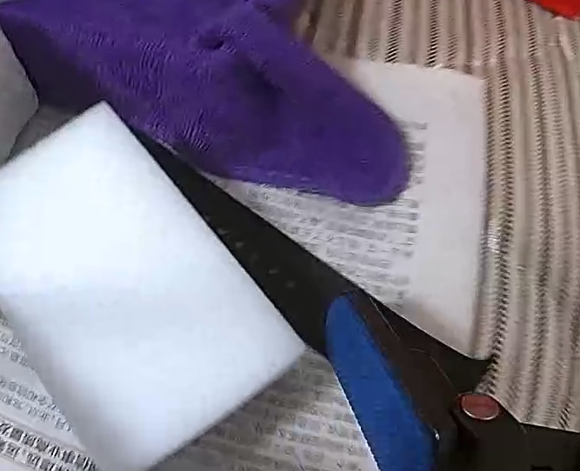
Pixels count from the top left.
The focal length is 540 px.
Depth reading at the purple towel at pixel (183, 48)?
131 mm.
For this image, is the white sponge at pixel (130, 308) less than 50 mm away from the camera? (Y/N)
N.
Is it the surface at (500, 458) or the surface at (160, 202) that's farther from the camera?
The surface at (160, 202).
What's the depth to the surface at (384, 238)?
156 mm.
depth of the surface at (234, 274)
116 mm.
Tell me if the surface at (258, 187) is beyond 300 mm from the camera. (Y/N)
N.
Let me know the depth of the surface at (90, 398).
103 mm.
